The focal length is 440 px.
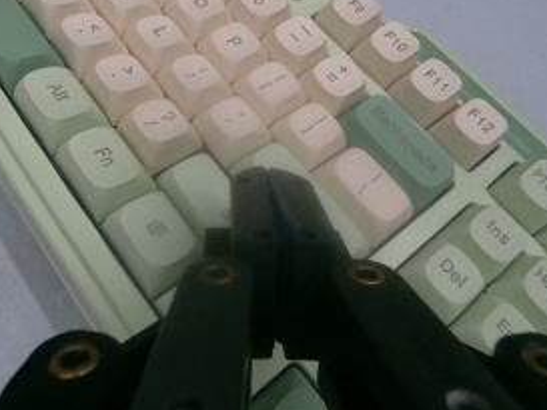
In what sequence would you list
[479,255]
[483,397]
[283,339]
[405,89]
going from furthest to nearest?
[405,89], [479,255], [283,339], [483,397]

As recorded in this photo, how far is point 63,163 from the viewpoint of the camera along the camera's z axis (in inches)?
4.18

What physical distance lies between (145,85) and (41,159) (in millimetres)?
34

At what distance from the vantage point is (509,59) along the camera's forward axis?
0.786ft

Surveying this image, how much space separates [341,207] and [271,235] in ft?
0.149

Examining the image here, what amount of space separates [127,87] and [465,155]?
0.104 meters

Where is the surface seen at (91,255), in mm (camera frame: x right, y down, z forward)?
(-44, 12, 101)

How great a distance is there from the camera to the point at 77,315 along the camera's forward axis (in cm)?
11.3

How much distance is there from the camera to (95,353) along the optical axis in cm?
5.9

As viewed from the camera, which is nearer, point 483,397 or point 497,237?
point 483,397

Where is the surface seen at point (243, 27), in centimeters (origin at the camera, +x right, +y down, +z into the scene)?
(-1.0, -5.8, 13.9)

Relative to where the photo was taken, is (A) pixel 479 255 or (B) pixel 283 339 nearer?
(B) pixel 283 339

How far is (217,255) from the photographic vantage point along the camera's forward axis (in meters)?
0.084

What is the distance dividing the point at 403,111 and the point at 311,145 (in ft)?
0.132

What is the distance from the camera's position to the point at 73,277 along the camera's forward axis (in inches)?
3.92

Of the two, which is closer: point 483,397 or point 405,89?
point 483,397

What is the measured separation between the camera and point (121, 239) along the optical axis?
100mm

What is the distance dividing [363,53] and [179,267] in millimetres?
97

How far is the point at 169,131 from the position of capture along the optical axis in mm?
114

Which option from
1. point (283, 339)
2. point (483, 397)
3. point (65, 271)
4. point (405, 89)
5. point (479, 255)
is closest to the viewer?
point (483, 397)

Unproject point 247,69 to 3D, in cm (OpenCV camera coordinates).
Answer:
(-0.8, -4.2, 13.5)

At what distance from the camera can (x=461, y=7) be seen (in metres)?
0.251
